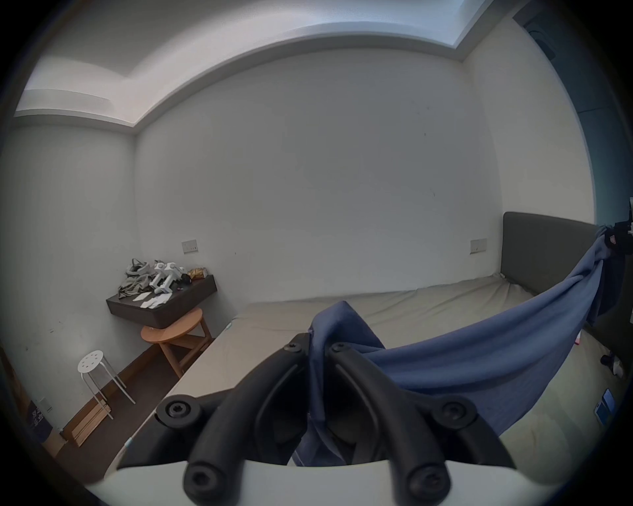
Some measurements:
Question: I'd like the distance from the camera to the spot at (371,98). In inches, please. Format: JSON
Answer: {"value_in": 35.9}

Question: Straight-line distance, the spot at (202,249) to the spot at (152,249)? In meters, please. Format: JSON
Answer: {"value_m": 0.701}

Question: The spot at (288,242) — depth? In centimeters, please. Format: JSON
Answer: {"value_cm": 119.4}

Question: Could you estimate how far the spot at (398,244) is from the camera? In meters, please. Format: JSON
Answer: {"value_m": 1.112}

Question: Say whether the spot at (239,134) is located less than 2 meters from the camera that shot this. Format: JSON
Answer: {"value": true}

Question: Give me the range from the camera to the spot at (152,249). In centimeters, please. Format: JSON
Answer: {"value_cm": 136.2}

